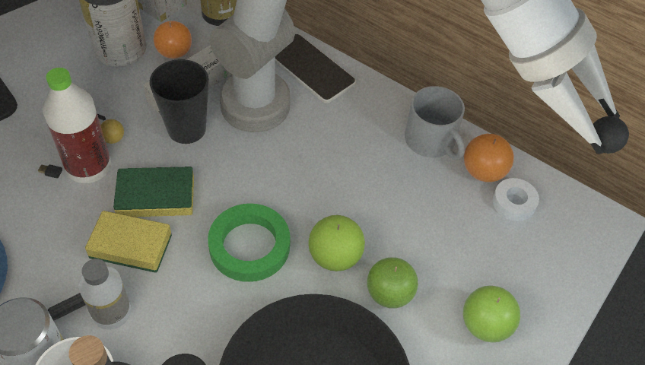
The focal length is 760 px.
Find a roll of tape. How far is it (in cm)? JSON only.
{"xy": [511, 207], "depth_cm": 112.1}
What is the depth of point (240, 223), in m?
1.101
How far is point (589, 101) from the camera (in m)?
1.345
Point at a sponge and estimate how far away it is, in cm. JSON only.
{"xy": [154, 192], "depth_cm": 110.1}
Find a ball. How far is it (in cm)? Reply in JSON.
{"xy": [112, 131], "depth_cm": 115.4}
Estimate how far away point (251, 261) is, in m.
1.043
